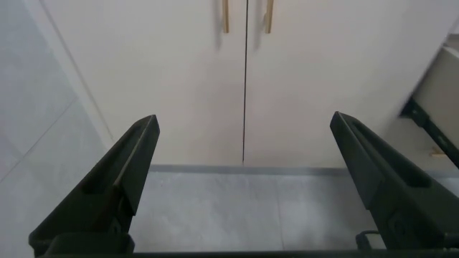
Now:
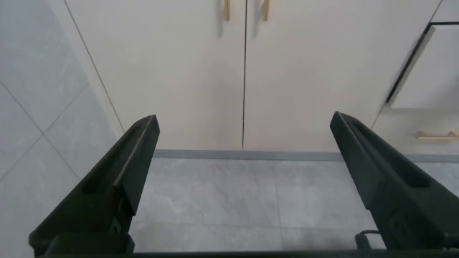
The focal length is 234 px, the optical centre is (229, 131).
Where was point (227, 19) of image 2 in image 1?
[226, 31]
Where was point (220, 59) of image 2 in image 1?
[218, 73]
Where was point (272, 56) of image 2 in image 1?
[275, 70]
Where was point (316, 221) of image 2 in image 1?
[322, 243]
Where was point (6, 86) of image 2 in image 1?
out of view
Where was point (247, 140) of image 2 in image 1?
[247, 154]
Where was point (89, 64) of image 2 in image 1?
[76, 78]
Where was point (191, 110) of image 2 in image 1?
[187, 126]
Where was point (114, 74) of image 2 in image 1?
[104, 89]
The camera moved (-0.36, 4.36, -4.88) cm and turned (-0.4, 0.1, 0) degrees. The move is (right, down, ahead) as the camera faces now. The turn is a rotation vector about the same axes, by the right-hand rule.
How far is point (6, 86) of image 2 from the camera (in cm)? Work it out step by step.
In image 1: out of view, so can't triangulate
Estimated depth ≈ 42.3 cm
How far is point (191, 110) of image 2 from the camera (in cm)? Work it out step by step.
In image 1: (187, 126)
Lens distortion: small
With the camera's turn undone = (187, 126) rotated by (0.4, -0.1, 0) degrees = (187, 124)
Disparity in y = 124 − 110 = 14 px
Pixels from centre = 124 − 131 = -7 px
Depth = (focal length × move down − pixels from centre × move ahead) ÷ disparity = (234 × 4.36 − (-7) × (-4.88)) ÷ 14 = (1020.24 − 34.16) ÷ 14 = 986.08 ÷ 14 = 70.4 cm
